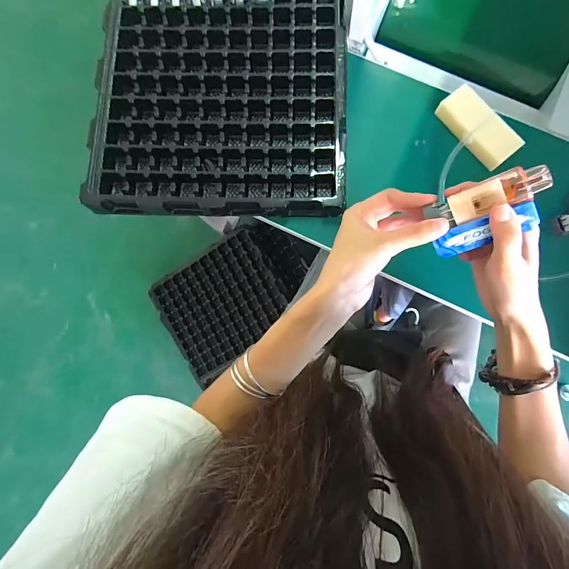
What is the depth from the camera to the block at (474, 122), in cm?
46.5
